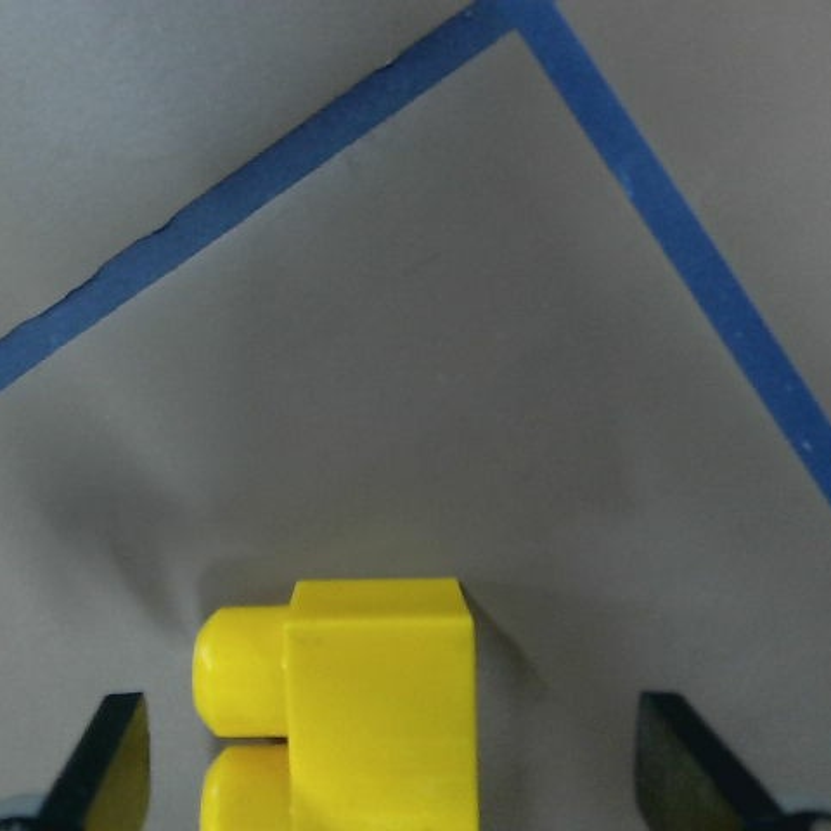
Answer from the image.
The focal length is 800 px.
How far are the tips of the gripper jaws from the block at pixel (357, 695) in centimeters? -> 0.9cm.
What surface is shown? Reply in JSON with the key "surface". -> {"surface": "plain grey surface"}
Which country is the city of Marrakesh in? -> Morocco
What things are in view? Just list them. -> Yellow toy block, blue tape, two gripper fingers
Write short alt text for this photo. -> A yellow studded block lies on its side between gripper fingers, near a corner of blue tape.
